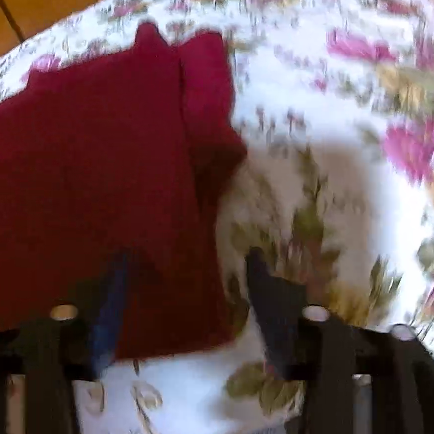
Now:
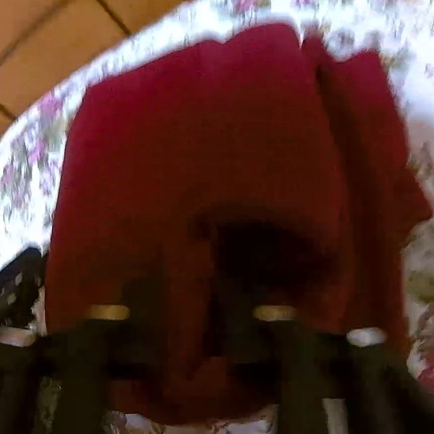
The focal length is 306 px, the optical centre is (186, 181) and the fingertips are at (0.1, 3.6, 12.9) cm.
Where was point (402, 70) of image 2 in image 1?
[250, 52]
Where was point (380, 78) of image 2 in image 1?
[219, 52]
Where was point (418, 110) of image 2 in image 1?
[260, 82]
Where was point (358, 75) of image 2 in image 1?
[192, 52]
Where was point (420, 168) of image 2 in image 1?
[252, 127]
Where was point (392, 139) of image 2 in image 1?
[215, 101]
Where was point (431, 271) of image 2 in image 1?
[260, 221]
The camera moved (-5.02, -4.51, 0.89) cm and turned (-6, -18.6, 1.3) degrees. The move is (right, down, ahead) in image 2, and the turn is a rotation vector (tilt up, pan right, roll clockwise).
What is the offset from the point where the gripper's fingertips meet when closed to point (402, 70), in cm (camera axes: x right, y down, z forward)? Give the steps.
In image 1: (250, 52)
Lens distortion: too large to triangulate
Depth by eye ≈ 18.7 cm
Right of the camera ≈ 17.3 cm
Down from the camera ≈ -8.9 cm
Offset = (right, down, depth) - fingertips = (17.3, -8.9, 18.7) - (0.1, 3.6, 12.9) = (17.2, -12.5, 5.8) cm
Would closing now pinch that exact spot? no
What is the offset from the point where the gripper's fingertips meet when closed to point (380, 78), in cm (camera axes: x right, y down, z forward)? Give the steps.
In image 1: (219, 52)
Lens distortion: too large to triangulate
Depth by eye ≈ 17.3 cm
Right of the camera ≈ 13.5 cm
Down from the camera ≈ -7.2 cm
Offset = (right, down, depth) - fingertips = (13.5, -7.2, 17.3) - (0.1, 3.6, 12.9) = (13.4, -10.8, 4.4) cm
Would closing now pinch that exact spot? no
